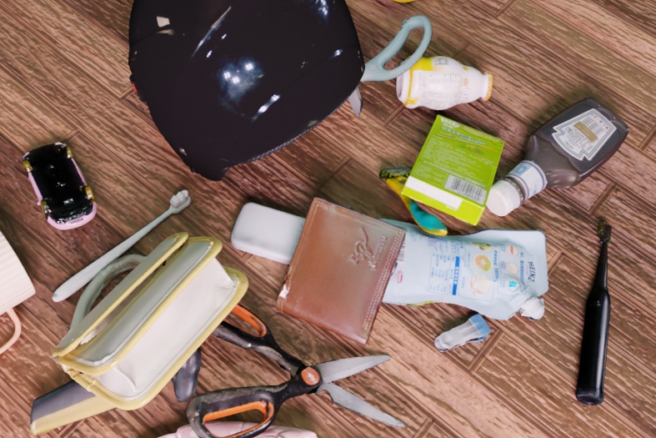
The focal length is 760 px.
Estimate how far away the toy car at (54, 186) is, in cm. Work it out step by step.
Edge pixels: (44, 145), (77, 227)
True size: about 9.4 cm
Apparent size = sqrt((77 - 44)^2 + (227 - 145)^2) = 88 px
Distance = focal length * true size / apparent size = 760 * 9.4 / 88 = 81.2 cm
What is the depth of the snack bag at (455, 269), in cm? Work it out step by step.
Edge pixels: (392, 271), (548, 283)
True size: about 16.3 cm
Apparent size = sqrt((548 - 392)^2 + (283 - 271)^2) = 156 px
Distance = focal length * true size / apparent size = 760 * 16.3 / 156 = 79.4 cm
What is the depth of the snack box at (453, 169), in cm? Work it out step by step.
Edge pixels: (473, 128), (439, 211)
True size: about 9.9 cm
Apparent size = sqrt((473 - 439)^2 + (211 - 128)^2) = 90 px
Distance = focal length * true size / apparent size = 760 * 9.9 / 90 = 83.6 cm
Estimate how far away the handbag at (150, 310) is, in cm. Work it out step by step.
Edge pixels: (219, 240), (78, 383)
True size: about 18.3 cm
Apparent size = sqrt((219 - 78)^2 + (383 - 240)^2) = 201 px
Distance = focal length * true size / apparent size = 760 * 18.3 / 201 = 69.2 cm
